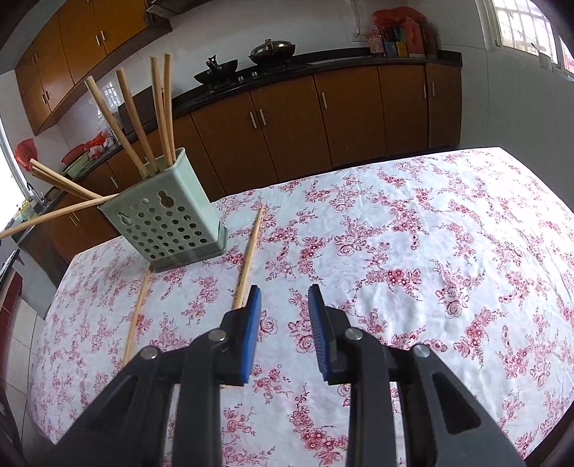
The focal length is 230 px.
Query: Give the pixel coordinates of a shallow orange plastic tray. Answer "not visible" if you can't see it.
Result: not visible
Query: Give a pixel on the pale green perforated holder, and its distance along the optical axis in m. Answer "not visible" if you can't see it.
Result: (166,221), 0.253 metres
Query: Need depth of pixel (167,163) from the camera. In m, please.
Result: 0.204 metres or so.
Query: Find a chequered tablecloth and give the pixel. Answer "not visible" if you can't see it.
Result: not visible
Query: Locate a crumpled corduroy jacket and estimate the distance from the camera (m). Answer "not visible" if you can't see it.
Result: not visible
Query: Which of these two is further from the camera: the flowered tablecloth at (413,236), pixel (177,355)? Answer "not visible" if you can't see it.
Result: The flowered tablecloth at (413,236).
